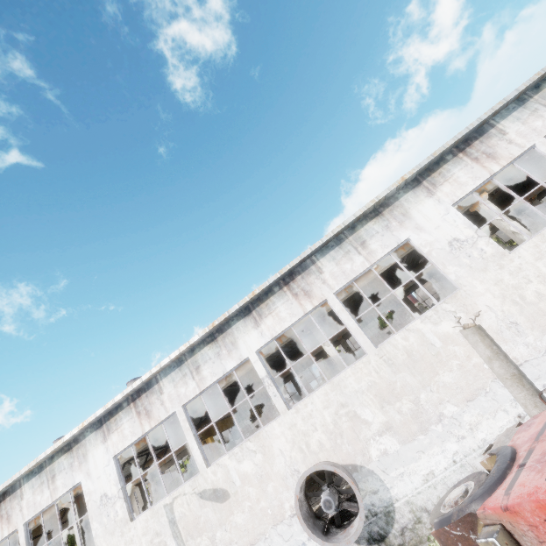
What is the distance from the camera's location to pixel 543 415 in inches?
179

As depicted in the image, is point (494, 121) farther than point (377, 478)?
Yes

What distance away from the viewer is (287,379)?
2900cm

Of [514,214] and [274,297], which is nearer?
[274,297]

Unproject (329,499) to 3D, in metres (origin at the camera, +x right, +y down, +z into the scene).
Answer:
(1.83, 7.28, 9.03)

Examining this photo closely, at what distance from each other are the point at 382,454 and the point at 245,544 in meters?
5.90

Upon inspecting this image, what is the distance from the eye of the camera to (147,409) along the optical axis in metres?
12.9

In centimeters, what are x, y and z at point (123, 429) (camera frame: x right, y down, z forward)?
(-686, 720, 1299)

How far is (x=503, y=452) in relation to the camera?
4.35 m

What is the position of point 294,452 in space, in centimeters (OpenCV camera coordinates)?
(78, 662, 1037)

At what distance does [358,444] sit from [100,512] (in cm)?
1154

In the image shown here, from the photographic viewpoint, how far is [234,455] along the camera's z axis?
1105 cm

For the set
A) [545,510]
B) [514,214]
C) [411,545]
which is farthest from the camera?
[514,214]

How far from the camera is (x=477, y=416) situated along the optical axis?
29.1 ft

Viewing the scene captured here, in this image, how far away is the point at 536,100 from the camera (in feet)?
35.6

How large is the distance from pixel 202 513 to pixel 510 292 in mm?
13845

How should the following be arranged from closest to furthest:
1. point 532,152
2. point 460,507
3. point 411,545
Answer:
point 460,507
point 411,545
point 532,152

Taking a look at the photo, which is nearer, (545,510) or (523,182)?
(545,510)

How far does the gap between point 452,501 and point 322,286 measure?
7.84 m

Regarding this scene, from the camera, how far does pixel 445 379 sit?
9423 millimetres

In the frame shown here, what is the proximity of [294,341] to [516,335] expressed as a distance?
17.8 meters

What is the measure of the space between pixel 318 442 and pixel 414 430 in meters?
3.31

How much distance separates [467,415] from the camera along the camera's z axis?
8967 millimetres
